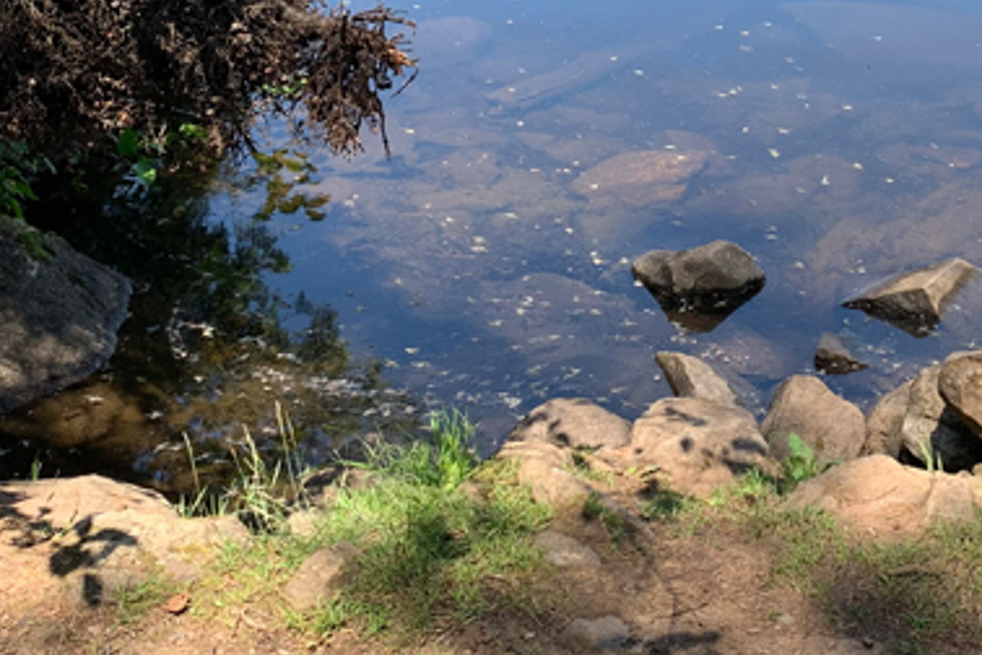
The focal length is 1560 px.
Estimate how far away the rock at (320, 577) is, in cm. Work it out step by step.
Edges: (291, 607), (353, 546)
Real span ≈ 27.5 cm
Apparent span = √((353 − 291)² + (607 − 546)²) = 87 px
Distance = focal length × real span ÷ apparent span = 1560 × 27.5 ÷ 87 = 493.1 cm
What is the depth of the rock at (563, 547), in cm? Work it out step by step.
Edges: (534, 538), (599, 564)
Real span ≈ 23.6 cm
Apparent span = √((599 − 534)² + (564 − 538)²) = 70 px
Distance = focal length × real span ÷ apparent span = 1560 × 23.6 ÷ 70 = 525.9 cm
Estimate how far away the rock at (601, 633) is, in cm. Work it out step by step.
Edges: (562, 636), (631, 632)
Real span ≈ 21.4 cm
Apparent span = √((631 − 562)² + (636 − 632)²) = 69 px
Distance = focal length × real span ÷ apparent span = 1560 × 21.4 ÷ 69 = 483.8 cm
